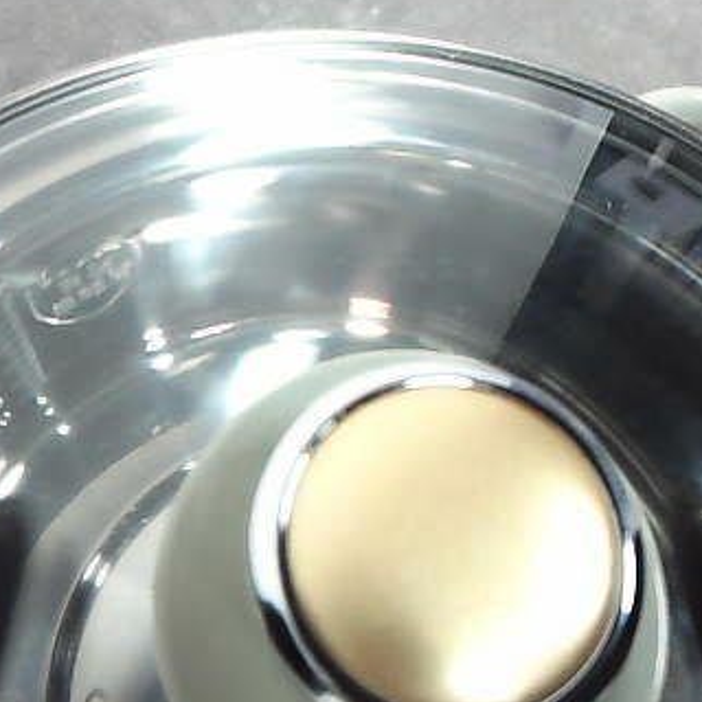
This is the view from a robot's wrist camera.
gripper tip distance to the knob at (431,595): 21 mm
